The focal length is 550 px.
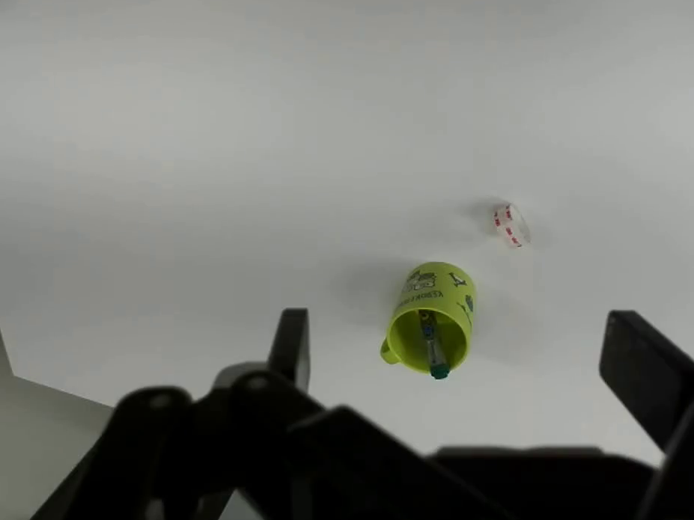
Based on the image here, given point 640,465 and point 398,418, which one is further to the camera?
point 398,418

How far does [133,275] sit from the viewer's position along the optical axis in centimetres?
76.4

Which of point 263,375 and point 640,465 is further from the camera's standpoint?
point 263,375

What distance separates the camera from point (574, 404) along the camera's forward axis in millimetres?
669

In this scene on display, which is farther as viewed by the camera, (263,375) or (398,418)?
(398,418)

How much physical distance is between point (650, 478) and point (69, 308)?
0.884 meters

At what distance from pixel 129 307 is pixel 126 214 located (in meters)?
0.157

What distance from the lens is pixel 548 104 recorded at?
508 millimetres

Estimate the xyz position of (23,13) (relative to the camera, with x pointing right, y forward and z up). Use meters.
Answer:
(-0.355, 0.613, 0.272)

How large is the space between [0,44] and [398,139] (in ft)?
1.555

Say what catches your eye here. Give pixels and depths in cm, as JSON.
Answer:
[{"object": "cup", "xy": [437, 296], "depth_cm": 55.7}, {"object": "white table", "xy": [197, 218], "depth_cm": 68.4}]

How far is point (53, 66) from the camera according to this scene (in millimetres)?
633

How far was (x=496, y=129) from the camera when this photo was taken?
0.532 m

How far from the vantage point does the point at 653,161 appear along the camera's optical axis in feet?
1.665

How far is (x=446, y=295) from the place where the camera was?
0.567 m

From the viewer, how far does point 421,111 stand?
0.543 meters

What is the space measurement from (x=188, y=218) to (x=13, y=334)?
44.0cm

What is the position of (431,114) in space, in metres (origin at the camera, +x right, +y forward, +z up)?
(0.083, 0.541, 0.144)
